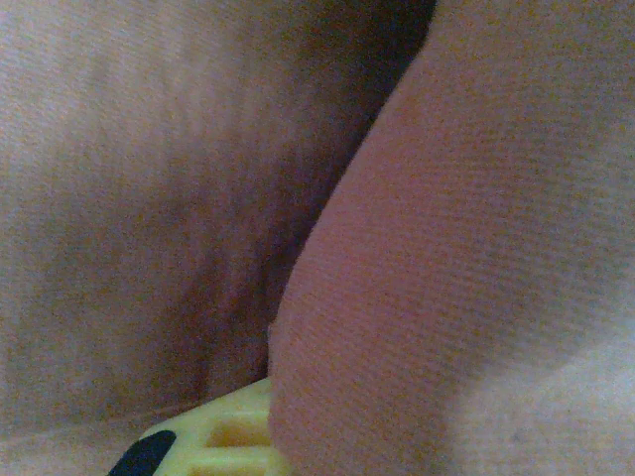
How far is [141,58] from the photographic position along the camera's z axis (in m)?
0.073

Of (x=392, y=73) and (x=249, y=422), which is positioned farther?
(x=392, y=73)

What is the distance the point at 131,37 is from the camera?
0.234 ft

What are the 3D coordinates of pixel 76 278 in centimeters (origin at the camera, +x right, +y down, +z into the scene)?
(-5.1, 0.8, 8.2)

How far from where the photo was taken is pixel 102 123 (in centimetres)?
7.2

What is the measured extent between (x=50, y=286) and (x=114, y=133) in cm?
3.5

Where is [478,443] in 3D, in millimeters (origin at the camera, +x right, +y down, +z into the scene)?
(17, 22, 42)

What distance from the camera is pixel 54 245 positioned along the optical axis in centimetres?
7.9

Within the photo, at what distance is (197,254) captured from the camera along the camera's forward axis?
0.089 m

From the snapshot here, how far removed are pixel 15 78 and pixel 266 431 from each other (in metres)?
0.076

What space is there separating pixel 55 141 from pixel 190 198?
0.027 metres

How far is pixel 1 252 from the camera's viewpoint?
76mm

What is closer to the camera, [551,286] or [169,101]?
[551,286]

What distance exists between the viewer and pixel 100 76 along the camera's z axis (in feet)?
0.232

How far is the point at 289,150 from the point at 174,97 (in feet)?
0.090

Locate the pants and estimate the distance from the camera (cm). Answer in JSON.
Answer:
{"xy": [477, 248], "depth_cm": 4.5}

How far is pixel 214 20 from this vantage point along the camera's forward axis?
77 mm

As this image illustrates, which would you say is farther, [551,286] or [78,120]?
[78,120]
